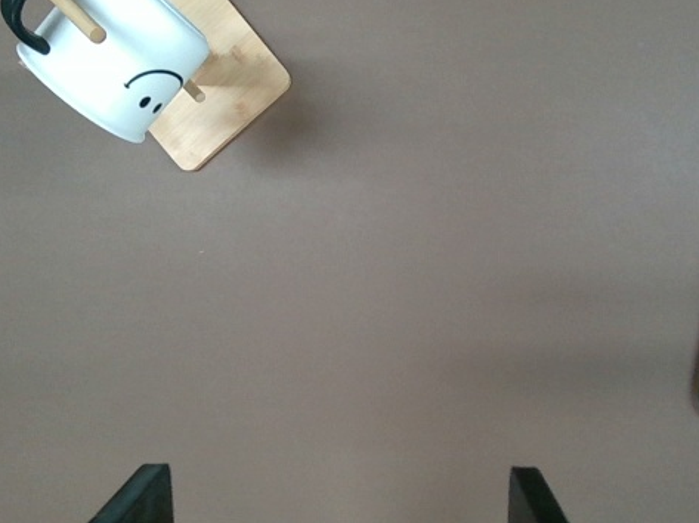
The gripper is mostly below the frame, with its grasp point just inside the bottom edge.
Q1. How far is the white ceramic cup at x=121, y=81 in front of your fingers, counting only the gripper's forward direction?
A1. approx. 215 millimetres

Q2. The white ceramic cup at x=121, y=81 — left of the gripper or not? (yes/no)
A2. yes

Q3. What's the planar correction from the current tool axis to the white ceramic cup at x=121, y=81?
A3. 153 millimetres left and 171 millimetres up

